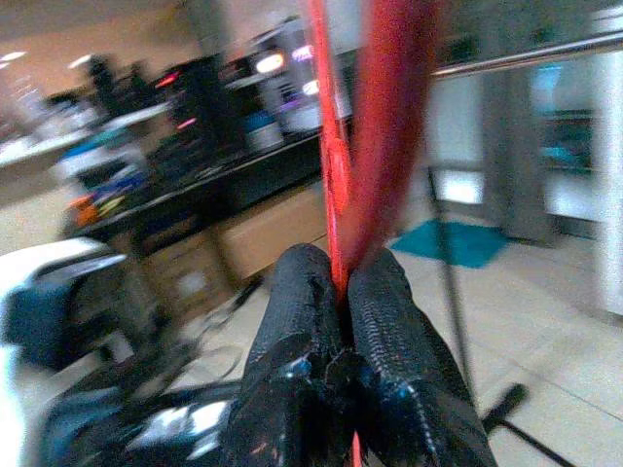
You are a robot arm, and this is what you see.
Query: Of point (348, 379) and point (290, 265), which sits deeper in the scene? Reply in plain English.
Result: Between point (348, 379) and point (290, 265), the object deeper in the scene is point (290, 265).
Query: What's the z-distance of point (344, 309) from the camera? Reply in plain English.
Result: The depth of point (344, 309) is 7.7 centimeters.
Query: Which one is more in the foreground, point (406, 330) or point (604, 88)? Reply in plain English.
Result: Between point (406, 330) and point (604, 88), the lens is nearest to point (406, 330).
